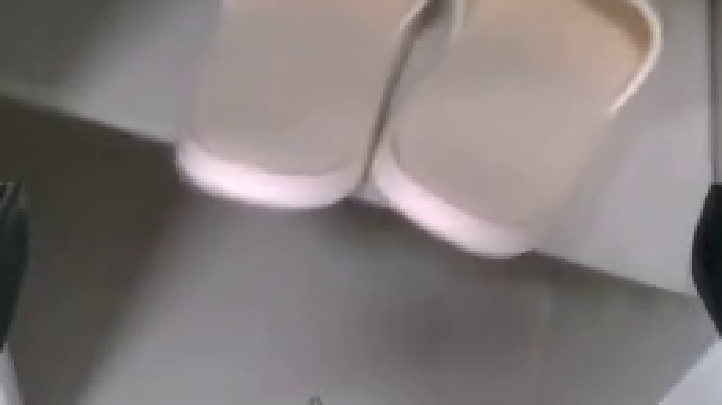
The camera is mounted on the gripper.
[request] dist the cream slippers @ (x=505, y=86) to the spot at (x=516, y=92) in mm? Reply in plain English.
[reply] distance from the cream slippers @ (x=505, y=86) to the spot at (x=516, y=92) is roughly 5mm
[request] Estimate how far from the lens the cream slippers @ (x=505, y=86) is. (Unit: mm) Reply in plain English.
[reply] In camera coordinates, the cream slippers @ (x=505, y=86) have a depth of 382mm.
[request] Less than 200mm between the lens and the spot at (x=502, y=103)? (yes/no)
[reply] no
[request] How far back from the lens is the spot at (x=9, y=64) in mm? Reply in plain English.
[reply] The estimated depth of the spot at (x=9, y=64) from the camera is 376mm.
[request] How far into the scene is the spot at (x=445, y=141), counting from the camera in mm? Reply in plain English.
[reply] The spot at (x=445, y=141) lies at roughly 364mm from the camera.
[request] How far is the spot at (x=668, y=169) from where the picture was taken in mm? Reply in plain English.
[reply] The picture puts the spot at (x=668, y=169) at a depth of 381mm.
